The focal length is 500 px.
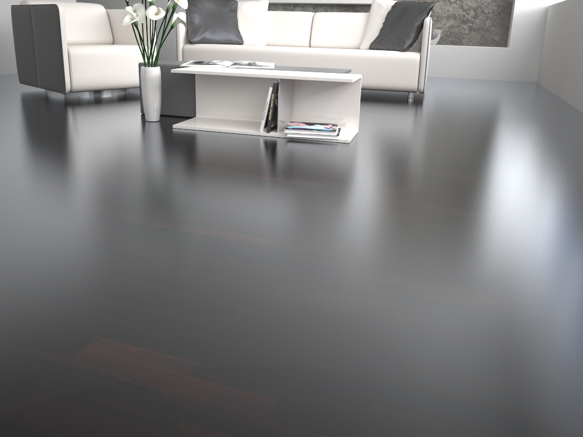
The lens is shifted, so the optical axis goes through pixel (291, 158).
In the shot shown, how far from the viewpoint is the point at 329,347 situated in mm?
883

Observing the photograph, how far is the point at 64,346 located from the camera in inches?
34.1

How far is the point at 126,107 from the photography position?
3364 mm

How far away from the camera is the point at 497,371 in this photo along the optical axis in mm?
833

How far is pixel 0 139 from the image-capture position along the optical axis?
7.72 ft

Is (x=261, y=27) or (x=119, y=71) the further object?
(x=261, y=27)

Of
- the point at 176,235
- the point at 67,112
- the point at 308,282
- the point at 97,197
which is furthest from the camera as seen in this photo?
the point at 67,112

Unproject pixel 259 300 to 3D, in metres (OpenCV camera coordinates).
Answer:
(-0.07, 0.29, 1.03)

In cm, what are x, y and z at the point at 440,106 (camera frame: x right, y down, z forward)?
(112, -39, 379)

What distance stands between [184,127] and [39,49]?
1721 millimetres

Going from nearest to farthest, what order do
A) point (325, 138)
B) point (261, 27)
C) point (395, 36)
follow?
point (325, 138)
point (395, 36)
point (261, 27)

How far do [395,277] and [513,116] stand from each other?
268 cm

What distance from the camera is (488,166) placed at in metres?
2.12

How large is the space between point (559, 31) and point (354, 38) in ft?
6.69

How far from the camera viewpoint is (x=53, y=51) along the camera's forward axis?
352 cm

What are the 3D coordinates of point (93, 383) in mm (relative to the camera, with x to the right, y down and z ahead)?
(-308, 350, 779)

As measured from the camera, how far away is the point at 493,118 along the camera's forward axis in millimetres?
3339

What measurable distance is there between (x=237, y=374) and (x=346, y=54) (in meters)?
3.63

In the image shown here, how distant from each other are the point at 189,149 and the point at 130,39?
2.27 metres

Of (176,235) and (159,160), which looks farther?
(159,160)

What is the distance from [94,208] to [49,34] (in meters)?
2.52

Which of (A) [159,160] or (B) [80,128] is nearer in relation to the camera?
(A) [159,160]

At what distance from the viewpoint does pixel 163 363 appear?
83 centimetres
